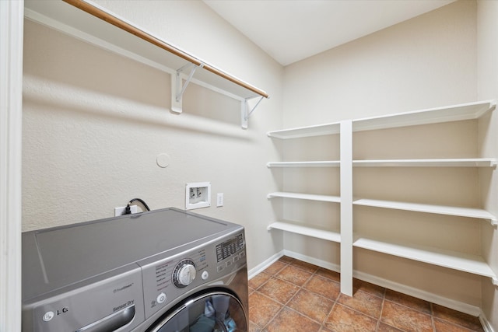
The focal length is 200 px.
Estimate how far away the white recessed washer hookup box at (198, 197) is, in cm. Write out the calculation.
Opposite edges: (198, 182), (198, 208)
True size ≈ 21.0 cm
Apparent size = 208 − 182 = 26 px
Distance = focal length × true size / apparent size = 200 × 21.0 / 26 = 161.5 cm
